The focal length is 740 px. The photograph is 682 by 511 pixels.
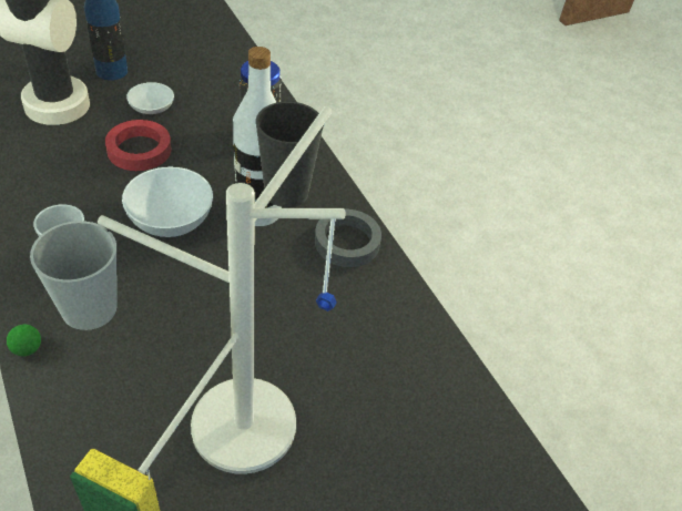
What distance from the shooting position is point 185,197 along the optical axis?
1222 mm

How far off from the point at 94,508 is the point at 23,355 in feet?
1.07

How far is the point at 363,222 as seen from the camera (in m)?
1.21

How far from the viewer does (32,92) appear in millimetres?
1333

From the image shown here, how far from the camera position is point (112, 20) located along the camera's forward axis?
4.429 ft

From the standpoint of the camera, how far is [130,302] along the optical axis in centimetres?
108.5

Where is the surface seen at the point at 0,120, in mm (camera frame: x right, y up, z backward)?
(-606, 241, -1328)

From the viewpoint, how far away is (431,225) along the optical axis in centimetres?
235.3

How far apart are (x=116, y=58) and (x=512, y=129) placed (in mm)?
1694

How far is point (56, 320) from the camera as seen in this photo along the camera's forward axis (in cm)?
105.2

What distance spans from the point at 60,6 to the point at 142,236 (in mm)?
636

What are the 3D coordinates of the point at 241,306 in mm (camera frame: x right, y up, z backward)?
(-102, -52, -759)

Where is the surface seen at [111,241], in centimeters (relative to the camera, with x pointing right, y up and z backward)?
(-24.2, 1.5, -78.5)

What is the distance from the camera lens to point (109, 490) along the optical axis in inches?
27.65

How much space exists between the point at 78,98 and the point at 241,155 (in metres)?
0.41

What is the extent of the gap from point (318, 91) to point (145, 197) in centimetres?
167.1

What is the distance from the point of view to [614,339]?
6.923 ft

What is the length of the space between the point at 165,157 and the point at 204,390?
1.554 ft
